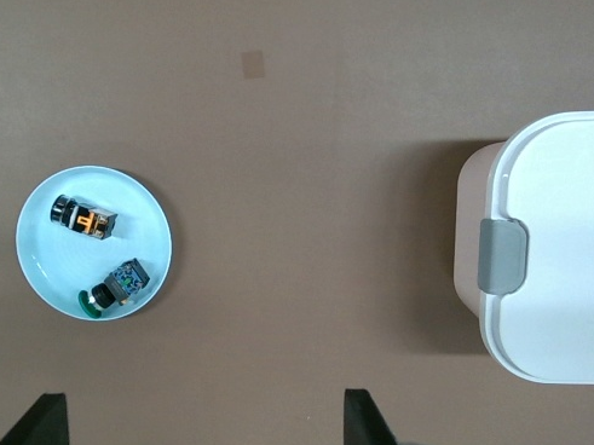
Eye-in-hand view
Tapping the plate at pixel (41, 260) on its left edge sends it which way, toward the centre or away from the centre of the image?
a: away from the centre b: toward the centre
b
Does the switch appear somewhere other than left of the photo's centre?
a: yes b: no
b
If this photo were flipped horizontally, which side would the switch be on, right or left?
a: right b: left
a
